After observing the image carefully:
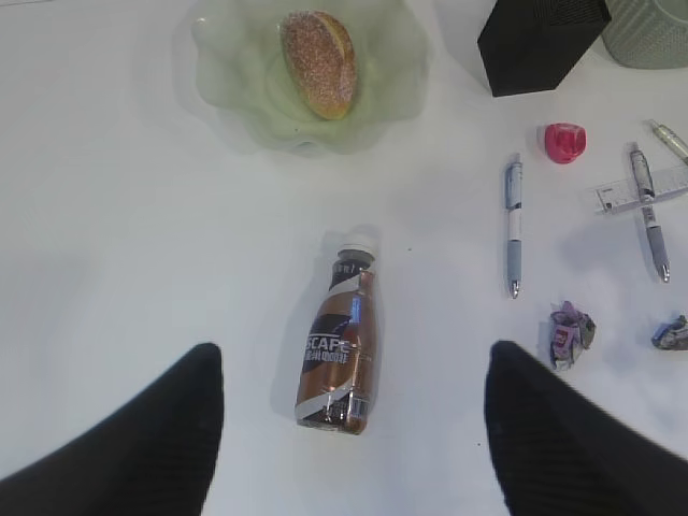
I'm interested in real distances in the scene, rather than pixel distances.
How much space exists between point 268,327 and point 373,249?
0.379 ft

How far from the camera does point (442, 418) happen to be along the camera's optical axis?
459 mm

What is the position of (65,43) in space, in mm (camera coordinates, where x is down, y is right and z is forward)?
(-196, -278, 530)

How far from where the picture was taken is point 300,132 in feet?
1.716

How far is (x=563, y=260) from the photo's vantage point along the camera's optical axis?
1.684 ft

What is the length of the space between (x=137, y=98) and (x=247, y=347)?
0.268 m

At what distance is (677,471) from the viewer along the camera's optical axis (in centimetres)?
7.1

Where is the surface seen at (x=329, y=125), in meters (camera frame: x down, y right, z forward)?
(-0.115, -0.015, 0.525)

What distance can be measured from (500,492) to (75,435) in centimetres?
35.0

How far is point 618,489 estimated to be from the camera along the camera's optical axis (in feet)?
0.218

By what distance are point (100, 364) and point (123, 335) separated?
28 mm

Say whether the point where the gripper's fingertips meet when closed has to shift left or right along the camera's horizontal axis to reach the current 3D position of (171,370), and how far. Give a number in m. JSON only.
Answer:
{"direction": "left", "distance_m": 0.036}

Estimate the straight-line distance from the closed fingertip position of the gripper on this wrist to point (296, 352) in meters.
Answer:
0.352

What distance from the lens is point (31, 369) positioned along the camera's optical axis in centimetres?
43.9

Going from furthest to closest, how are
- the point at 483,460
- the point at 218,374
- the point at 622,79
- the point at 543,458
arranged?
1. the point at 622,79
2. the point at 483,460
3. the point at 218,374
4. the point at 543,458

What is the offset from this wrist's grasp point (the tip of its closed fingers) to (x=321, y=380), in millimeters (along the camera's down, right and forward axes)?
(75, -20, 285)

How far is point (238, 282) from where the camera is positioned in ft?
1.561

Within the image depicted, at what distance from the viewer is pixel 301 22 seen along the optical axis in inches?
19.30

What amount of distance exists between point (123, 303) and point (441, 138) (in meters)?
0.341

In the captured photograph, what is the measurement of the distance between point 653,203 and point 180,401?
22.17 inches

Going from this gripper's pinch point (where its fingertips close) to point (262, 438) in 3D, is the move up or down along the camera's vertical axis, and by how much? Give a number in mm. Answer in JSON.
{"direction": "down", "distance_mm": 132}

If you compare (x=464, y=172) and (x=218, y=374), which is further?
(x=464, y=172)

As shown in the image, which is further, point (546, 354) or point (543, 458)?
point (546, 354)

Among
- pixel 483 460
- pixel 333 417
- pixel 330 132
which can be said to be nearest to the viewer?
pixel 333 417

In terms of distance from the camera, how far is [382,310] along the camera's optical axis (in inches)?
18.95

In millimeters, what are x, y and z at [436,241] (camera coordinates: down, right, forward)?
(1, 88, 507)

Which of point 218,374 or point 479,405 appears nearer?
point 218,374
